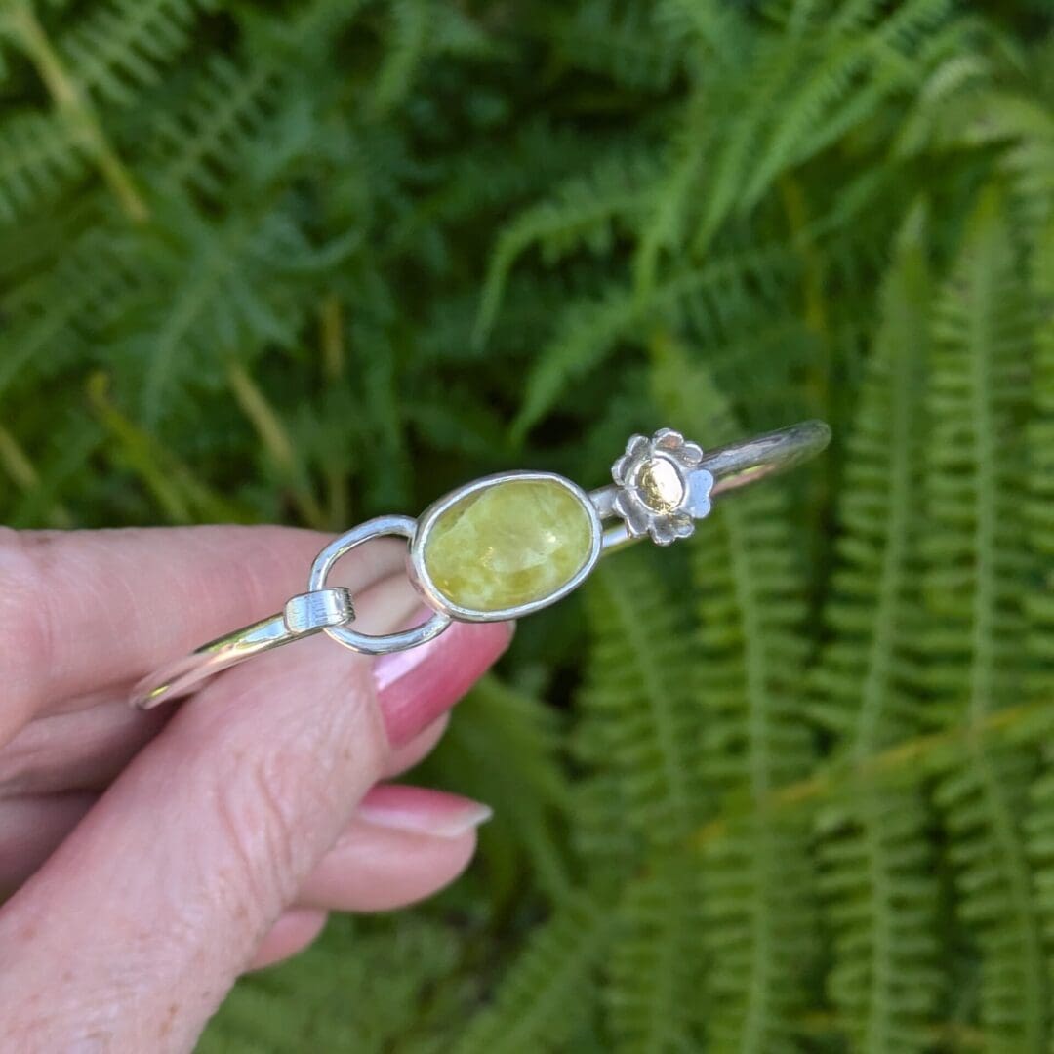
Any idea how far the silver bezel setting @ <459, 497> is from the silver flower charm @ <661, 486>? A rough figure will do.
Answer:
2 centimeters
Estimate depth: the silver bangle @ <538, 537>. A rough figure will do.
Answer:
13 centimeters
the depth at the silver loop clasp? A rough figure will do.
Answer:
13 centimeters
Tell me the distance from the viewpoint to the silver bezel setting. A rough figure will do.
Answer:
13 centimeters
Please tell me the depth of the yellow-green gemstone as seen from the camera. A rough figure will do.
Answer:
13 centimeters
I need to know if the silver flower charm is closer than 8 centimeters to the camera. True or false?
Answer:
false
